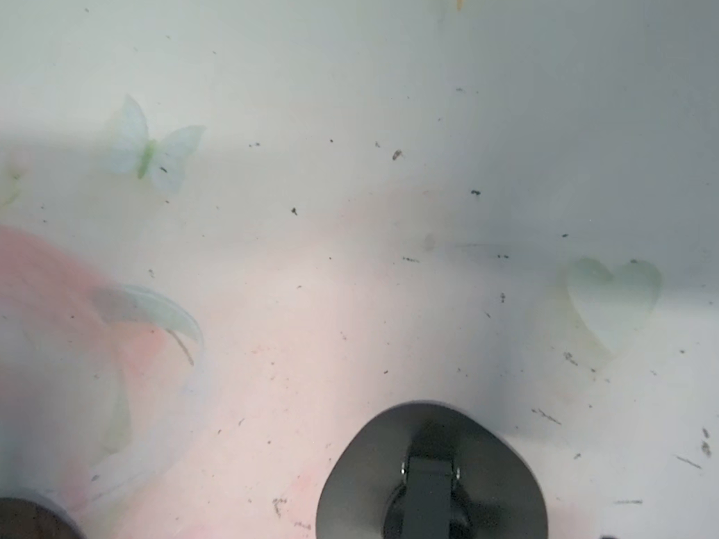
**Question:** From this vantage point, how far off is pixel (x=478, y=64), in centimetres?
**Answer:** 18.8 centimetres from the camera.

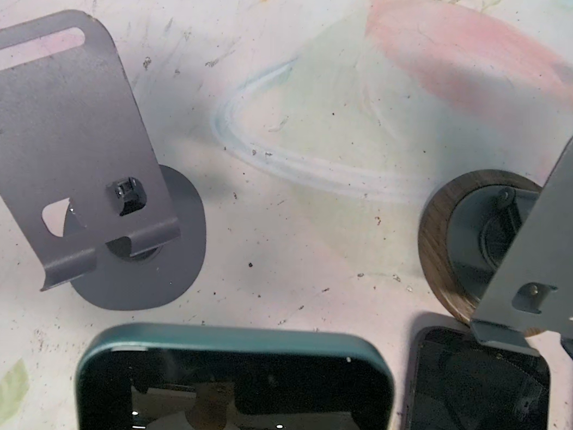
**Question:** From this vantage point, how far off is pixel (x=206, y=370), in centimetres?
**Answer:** 7.5 centimetres from the camera.

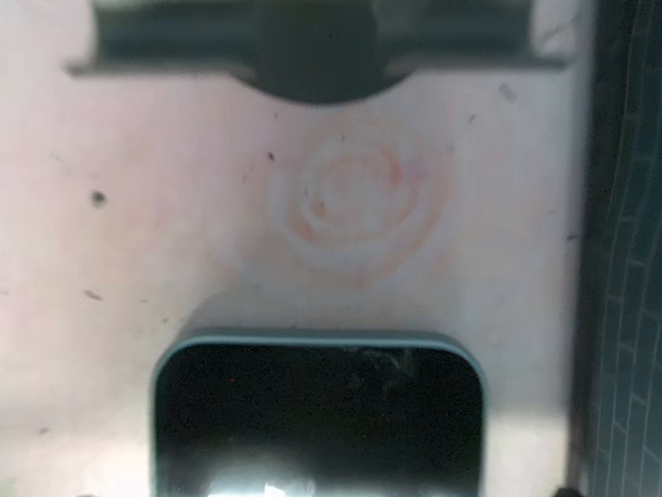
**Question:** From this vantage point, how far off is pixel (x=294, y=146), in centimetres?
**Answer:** 11.6 centimetres from the camera.

